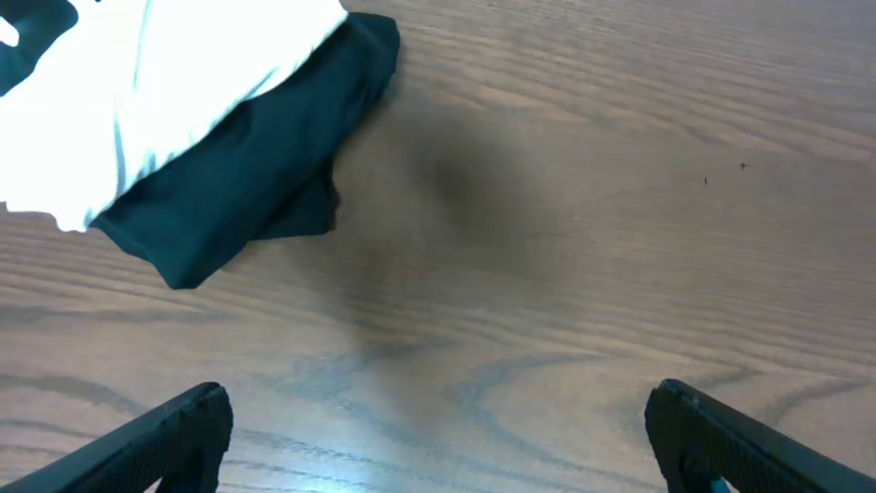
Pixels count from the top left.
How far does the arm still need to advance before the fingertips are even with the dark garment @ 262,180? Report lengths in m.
0.160 m.

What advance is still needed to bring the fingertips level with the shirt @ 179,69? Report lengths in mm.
142 mm.

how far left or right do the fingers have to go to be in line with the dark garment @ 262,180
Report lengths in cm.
Left 9.6 cm.

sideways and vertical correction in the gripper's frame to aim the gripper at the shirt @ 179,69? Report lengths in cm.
Left 11.7 cm / up 5.7 cm.

